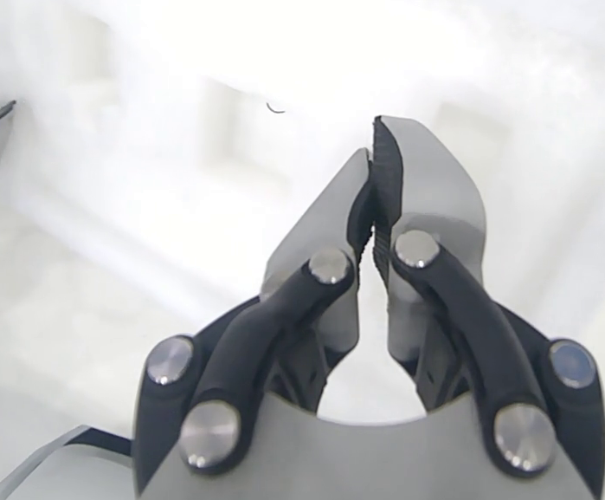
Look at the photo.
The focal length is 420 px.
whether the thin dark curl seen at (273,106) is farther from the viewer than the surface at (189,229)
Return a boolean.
false
